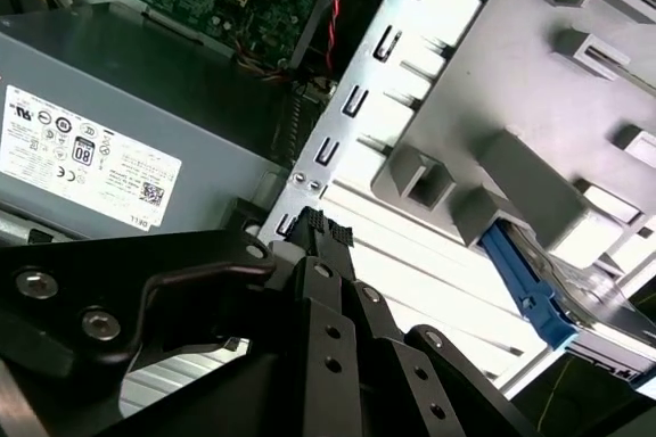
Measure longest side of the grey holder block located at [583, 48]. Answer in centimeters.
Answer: 4.2
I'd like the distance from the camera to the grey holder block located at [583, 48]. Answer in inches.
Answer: 11.1
